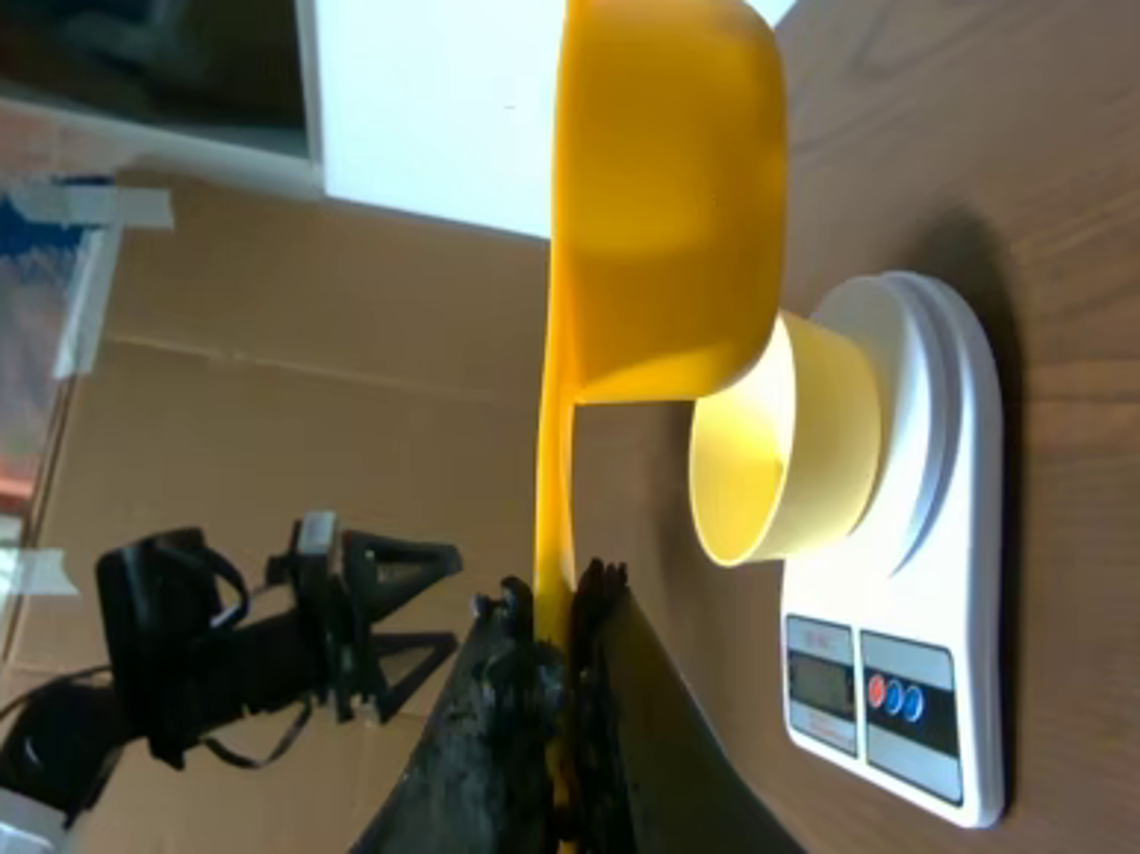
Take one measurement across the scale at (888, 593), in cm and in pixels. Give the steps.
True size ~ 21.3 cm
Edges: (889, 275), (893, 793)
Size in the image = sqrt((893 - 889)**2 + (793 - 275)**2) = 518 px
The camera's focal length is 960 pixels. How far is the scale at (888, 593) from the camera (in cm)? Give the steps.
Depth = focal length * true size / size in the image = 960 * 21.3 / 518 = 39.5 cm
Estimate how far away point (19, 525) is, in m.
1.090
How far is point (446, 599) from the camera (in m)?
1.149
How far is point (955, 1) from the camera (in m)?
0.470
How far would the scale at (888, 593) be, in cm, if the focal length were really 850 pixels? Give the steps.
Depth = focal length * true size / size in the image = 850 * 21.3 / 518 = 35.0 cm
